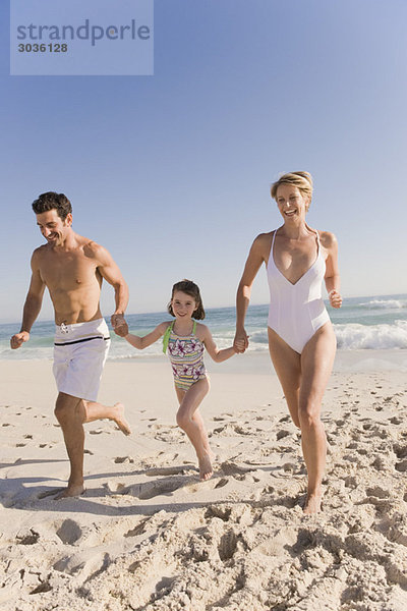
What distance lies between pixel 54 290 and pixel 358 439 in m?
3.34

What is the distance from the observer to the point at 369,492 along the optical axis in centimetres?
320

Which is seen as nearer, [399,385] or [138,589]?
[138,589]

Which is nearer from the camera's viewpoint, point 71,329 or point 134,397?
point 71,329

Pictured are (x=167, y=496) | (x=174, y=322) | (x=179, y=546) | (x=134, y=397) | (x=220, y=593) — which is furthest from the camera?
(x=134, y=397)

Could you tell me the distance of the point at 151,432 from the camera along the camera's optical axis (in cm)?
549

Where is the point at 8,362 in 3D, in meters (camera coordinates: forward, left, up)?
(14.88, 6.58, -1.91)

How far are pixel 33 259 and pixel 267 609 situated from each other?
314 cm

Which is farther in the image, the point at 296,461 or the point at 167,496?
the point at 296,461

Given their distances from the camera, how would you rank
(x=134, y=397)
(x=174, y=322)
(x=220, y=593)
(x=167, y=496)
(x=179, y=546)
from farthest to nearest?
(x=134, y=397) > (x=174, y=322) > (x=167, y=496) > (x=179, y=546) > (x=220, y=593)

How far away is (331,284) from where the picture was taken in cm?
346

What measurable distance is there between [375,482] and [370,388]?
199 inches

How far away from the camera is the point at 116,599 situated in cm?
208

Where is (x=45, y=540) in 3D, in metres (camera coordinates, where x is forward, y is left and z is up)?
(2.69, 0.96, -1.43)

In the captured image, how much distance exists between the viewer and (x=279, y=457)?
418 centimetres

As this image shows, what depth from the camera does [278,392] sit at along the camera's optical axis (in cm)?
853

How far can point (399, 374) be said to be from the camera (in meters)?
9.66

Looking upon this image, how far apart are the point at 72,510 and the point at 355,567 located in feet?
6.26

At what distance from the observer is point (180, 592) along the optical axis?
6.84 feet

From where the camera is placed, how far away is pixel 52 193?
364 cm

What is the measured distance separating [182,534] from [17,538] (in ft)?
3.47

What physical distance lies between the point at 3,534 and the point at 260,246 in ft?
8.76

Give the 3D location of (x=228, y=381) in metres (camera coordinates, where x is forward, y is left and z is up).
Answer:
(9.89, -0.56, -1.70)
